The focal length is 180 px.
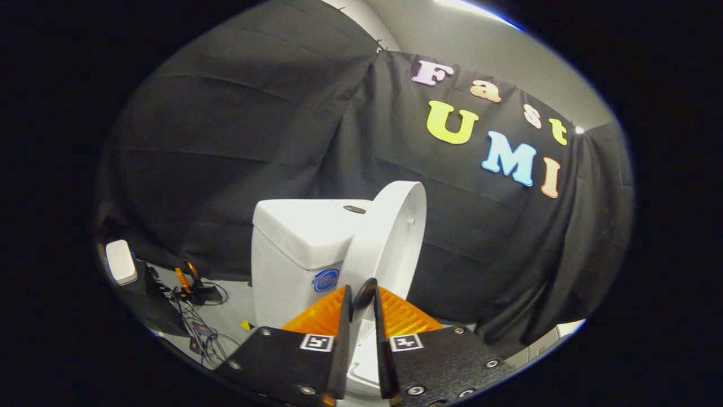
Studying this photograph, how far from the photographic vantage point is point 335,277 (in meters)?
0.22

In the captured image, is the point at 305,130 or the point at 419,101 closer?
the point at 305,130

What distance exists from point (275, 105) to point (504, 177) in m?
1.36

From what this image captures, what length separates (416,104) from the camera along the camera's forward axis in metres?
1.06

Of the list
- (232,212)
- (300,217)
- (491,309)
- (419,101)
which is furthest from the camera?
(419,101)

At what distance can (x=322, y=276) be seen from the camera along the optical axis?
0.19 metres

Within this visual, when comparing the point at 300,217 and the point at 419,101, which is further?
the point at 419,101

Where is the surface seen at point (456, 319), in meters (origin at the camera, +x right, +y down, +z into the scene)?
(0.606, 0.835, 0.933)

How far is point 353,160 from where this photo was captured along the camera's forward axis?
1.05m

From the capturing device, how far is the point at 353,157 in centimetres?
105.0

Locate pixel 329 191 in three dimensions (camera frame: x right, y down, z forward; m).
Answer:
(-0.218, -0.132, 1.067)

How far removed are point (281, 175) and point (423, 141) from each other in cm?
85.9

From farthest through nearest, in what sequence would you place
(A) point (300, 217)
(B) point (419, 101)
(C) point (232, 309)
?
(B) point (419, 101) → (C) point (232, 309) → (A) point (300, 217)

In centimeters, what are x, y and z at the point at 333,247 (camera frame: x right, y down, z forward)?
(-3.5, 4.5, 19.0)

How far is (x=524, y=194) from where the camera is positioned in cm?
82.5

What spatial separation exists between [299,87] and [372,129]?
54.4 cm

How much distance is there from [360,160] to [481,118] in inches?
36.97

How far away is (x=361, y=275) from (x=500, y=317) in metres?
1.28

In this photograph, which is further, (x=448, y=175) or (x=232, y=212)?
(x=448, y=175)

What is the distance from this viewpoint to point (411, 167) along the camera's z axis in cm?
102.5

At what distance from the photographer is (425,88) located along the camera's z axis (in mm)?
1071

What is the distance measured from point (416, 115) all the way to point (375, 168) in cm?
52.5

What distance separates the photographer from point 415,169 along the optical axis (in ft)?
3.35
